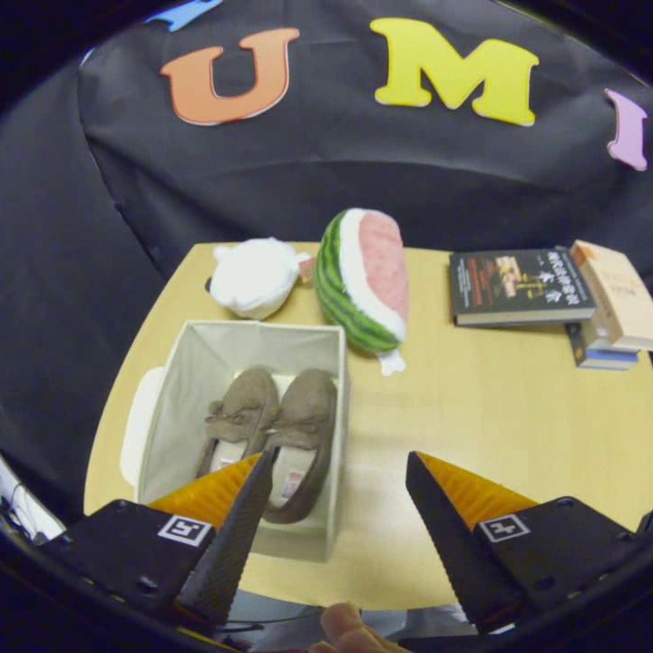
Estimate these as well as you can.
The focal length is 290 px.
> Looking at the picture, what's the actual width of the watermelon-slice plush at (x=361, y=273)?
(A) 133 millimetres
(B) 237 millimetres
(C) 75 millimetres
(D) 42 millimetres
A
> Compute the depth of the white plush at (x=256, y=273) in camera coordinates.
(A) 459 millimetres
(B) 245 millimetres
A
